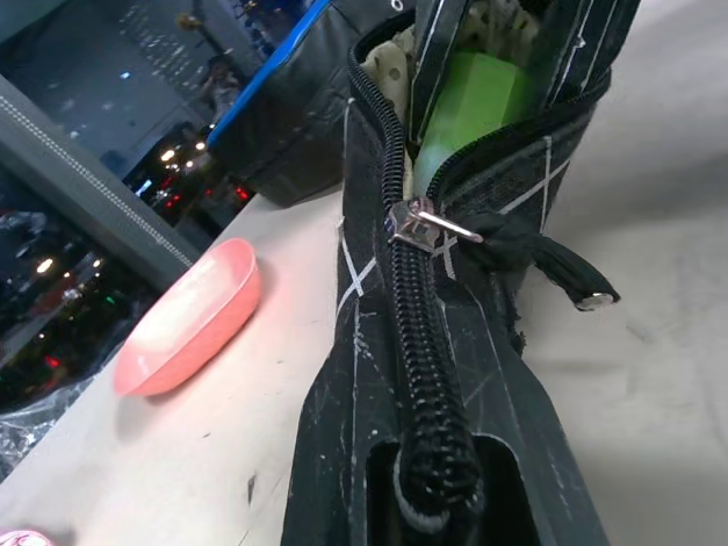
- How far does the point at (257, 205) lie from the point of view of this shot? Roughly is fine. Write numbers in words.
- five hundred seventy-three millimetres
- How far is it from the point at (474, 301) over to the point at (257, 205)? Roughly is fine. Write numbers in words.
- five hundred twenty-nine millimetres
- For this photo, is the point at (50, 491) or the point at (474, 301) closer to the camera?
- the point at (474, 301)
- how much further back is the point at (148, 267) compared to the point at (204, 482)
Roughly is fine. Write numbers in words.
- five hundred twenty-seven millimetres
- Checking: how far is the point at (395, 333) from my camera right now? Roughly is fine. Write numbers in words.
- sixty-eight millimetres
- Where along the depth axis is the point at (643, 208), counting from the camera? Roughly is fine. Write numbers in words.
- one hundred seventy-three millimetres
- So how far is the point at (395, 333) from the point at (148, 267)? Roughly is fine. Write numbers in words.
- seven hundred eighty-five millimetres
